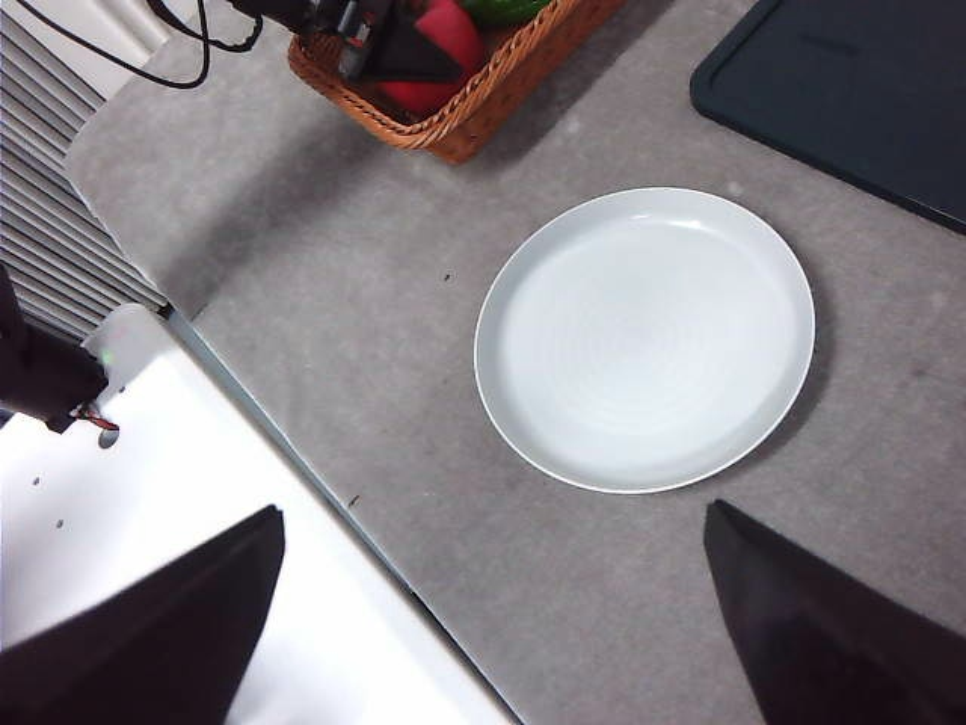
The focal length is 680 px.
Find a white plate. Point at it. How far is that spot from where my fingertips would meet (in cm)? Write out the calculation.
Where the fingertips would meet: at (500, 524), depth ~ 12.3 cm
White plate: at (645, 331), depth ~ 39.0 cm
Forward = object depth - fingertip depth = 39.0 - 12.3 = 26.7 cm
Right of the fingertips ~ 8.5 cm
Down from the fingertips ~ -4.6 cm
Straight-line distance = sqrt(forward**2 + right**2 + down**2) = sqrt(26.7**2 + 8.5**2 + (-4.6)**2) = 28.4 cm
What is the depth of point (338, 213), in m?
0.527
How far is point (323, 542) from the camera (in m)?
0.416
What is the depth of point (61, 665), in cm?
7.3
